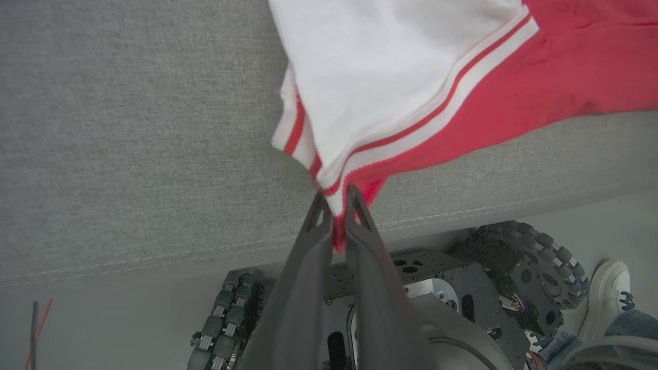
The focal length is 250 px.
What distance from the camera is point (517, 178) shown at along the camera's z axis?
0.170 meters

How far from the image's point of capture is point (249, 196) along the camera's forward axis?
0.132m

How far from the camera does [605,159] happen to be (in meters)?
0.187

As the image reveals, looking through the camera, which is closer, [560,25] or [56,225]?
[56,225]

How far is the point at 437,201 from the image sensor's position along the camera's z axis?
0.161 meters

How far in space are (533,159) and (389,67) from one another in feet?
0.412

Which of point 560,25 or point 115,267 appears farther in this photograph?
point 560,25

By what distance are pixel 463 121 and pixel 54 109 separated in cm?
20.5

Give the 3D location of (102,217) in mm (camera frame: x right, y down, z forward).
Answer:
(-110, 20, 117)

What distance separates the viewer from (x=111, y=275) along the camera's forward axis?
12.5 cm

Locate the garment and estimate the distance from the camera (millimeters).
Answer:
[412, 102], 129 millimeters

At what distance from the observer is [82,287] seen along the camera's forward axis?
12.3 cm

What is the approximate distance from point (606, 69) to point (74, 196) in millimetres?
341

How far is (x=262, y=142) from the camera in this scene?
5.02 inches

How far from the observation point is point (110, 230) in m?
0.120

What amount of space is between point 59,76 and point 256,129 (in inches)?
3.45

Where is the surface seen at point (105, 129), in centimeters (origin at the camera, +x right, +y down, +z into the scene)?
(-10.2, -2.1, 11.1)

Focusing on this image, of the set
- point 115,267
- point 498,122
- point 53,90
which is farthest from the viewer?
point 498,122
